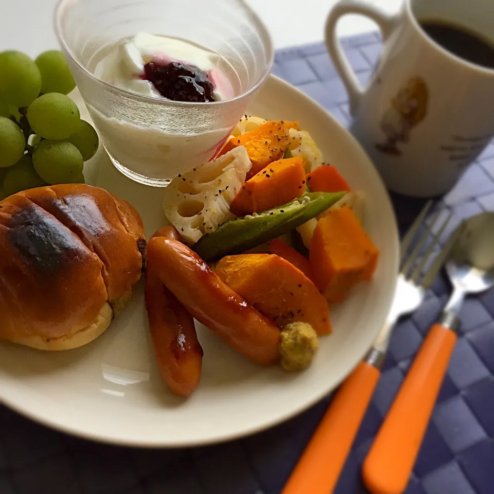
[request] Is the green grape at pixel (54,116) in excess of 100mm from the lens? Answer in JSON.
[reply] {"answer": true}
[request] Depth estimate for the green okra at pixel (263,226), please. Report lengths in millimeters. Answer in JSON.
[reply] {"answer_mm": 322}
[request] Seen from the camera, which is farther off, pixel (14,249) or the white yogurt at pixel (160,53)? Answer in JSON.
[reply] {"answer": "white yogurt at pixel (160,53)"}
